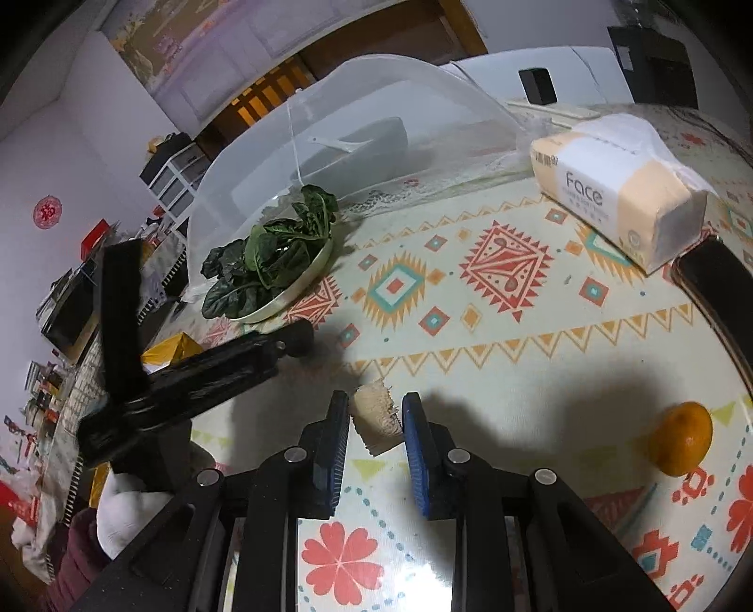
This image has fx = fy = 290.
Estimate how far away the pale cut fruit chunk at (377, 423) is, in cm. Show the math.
Physical size: about 2.9 cm
Edges: (362, 385), (388, 450)
Size in pixels = sqrt((388 - 362)^2 + (450 - 385)^2) = 70 px
Depth = focal length * physical size / size in pixels = 290 * 2.9 / 70 = 12.0 cm
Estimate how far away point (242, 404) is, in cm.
24.5
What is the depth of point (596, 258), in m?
0.15
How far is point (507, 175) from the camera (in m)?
0.26
